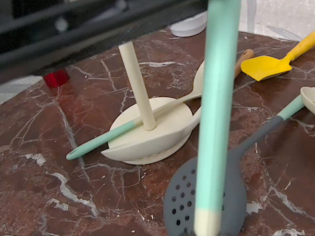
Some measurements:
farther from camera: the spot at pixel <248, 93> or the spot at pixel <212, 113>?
spot at pixel <248, 93>
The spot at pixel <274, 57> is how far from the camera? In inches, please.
20.5
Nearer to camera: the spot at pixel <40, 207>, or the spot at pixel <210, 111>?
spot at pixel <210, 111>
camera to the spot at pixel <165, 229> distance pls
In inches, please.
13.5
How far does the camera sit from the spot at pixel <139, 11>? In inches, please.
2.9
